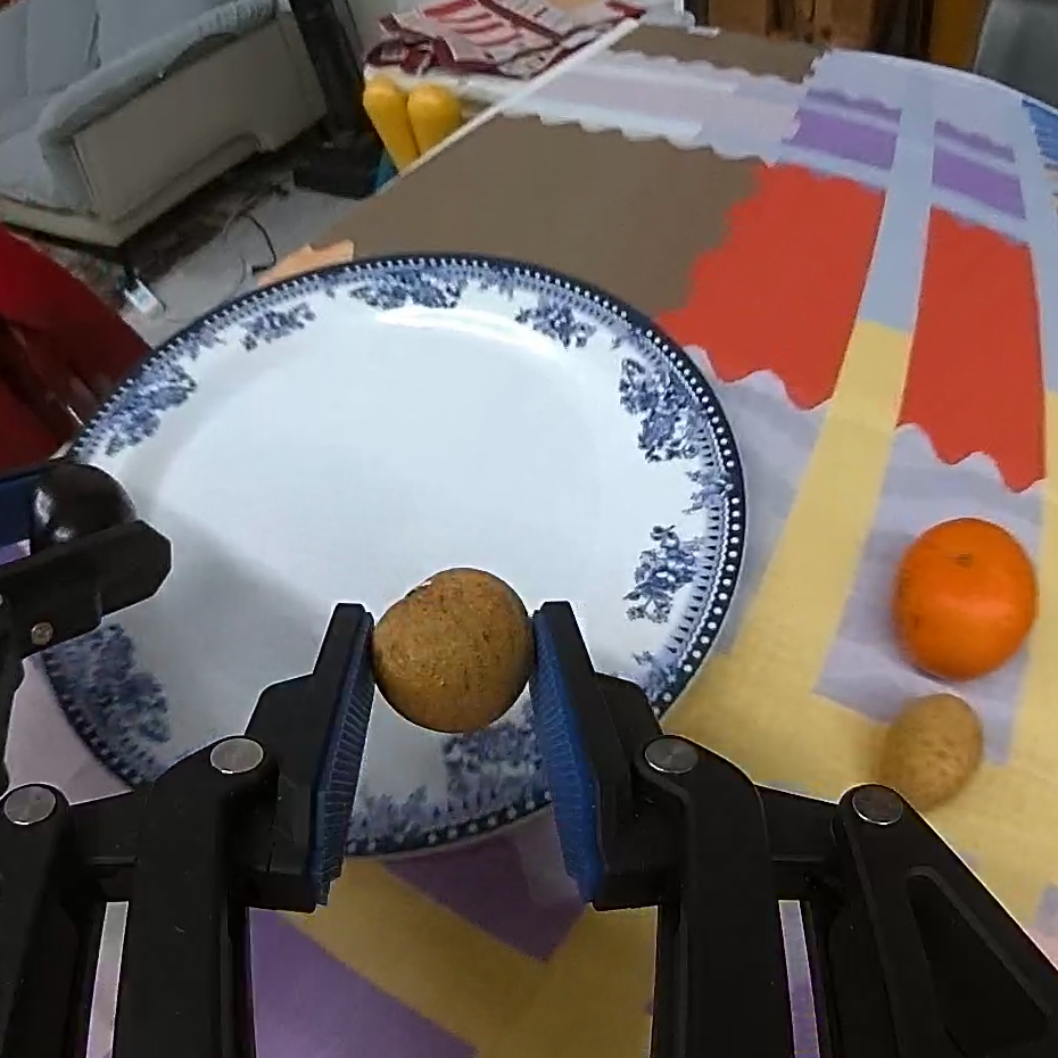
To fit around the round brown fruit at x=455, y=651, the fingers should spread 2.9 cm.
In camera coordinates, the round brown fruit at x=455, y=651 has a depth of 10.7 cm.
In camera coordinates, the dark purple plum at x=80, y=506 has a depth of 14.4 cm.
